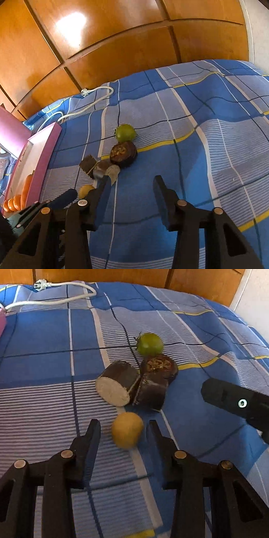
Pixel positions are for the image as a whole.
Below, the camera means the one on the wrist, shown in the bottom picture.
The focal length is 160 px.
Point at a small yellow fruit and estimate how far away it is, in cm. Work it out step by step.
Location: (127, 430)
Endpoints: (120, 448), (132, 412)
Span in the image = sqrt((132 - 120)^2 + (448 - 412)^2) = 38 px
True span: about 2.9 cm
Depth = focal length * true span / span in the image = 160 * 2.9 / 38 = 12.2 cm
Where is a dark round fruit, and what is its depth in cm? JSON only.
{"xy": [159, 365], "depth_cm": 16.0}
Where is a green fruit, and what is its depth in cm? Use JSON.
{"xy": [150, 343], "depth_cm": 18.0}
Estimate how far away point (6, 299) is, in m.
0.26
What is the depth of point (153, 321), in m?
0.26
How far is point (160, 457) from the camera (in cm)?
7.4
